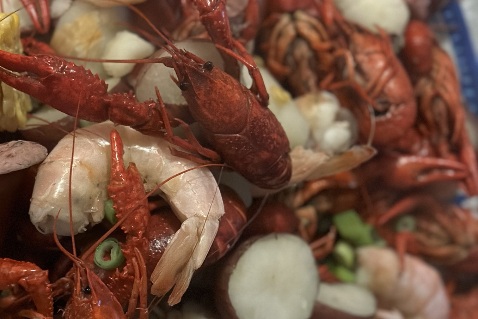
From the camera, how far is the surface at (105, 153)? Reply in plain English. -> I'd estimate 270 millimeters.
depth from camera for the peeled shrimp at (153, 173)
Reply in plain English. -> The camera is 273 millimeters from the peeled shrimp at (153, 173).
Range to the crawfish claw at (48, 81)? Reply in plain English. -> 260 millimeters.
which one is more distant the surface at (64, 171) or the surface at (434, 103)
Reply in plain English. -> The surface at (434, 103), it's more distant.
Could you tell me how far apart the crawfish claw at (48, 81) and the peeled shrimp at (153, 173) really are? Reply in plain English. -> Somewhere around 47 millimeters.
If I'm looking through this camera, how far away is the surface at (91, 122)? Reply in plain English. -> It's 277 millimeters away.
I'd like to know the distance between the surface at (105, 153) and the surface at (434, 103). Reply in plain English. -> I get 199 millimeters.
